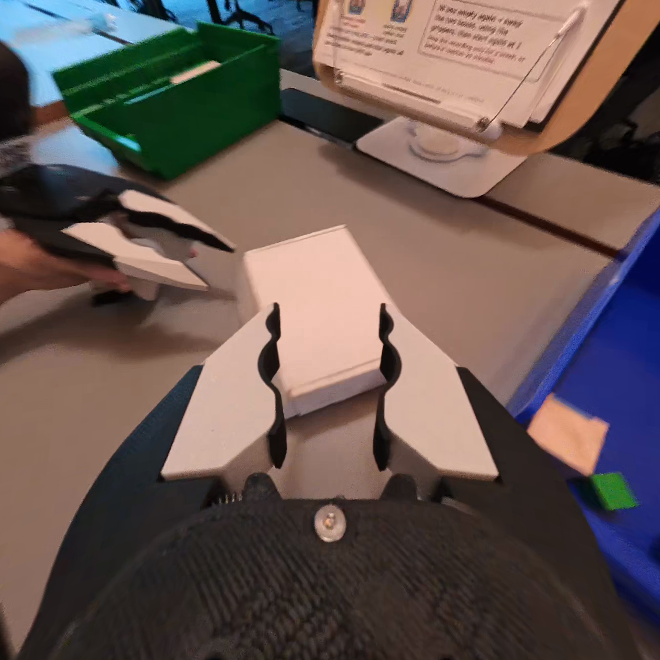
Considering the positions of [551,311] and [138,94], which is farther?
[138,94]

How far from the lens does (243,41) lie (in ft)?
1.58

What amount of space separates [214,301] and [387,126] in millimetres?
432

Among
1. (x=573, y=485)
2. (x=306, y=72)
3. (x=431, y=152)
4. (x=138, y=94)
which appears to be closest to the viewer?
(x=573, y=485)

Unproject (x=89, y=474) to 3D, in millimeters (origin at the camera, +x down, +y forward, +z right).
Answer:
(115, 222, -192)

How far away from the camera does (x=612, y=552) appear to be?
143 mm

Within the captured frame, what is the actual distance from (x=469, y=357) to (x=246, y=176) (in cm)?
40.7

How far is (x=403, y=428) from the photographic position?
7.1 centimetres

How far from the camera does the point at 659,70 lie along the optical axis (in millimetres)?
1122

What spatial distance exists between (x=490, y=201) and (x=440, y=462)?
419mm

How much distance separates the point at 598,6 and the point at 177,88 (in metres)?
0.44

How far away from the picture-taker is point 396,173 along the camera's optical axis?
41.6 cm

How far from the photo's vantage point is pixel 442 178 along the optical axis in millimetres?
397

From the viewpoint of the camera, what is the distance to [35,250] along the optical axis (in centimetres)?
22.5

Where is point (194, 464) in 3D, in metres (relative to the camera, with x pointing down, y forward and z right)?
(0.031, 0.063, -0.031)

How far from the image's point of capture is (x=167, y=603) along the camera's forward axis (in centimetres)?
4.1

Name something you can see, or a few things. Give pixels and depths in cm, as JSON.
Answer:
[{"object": "document stand", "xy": [446, 157], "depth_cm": 41.8}, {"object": "green bin", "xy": [171, 103], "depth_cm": 37.1}, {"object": "green cube", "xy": [612, 491], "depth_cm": 18.1}]

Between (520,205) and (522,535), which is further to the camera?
(520,205)
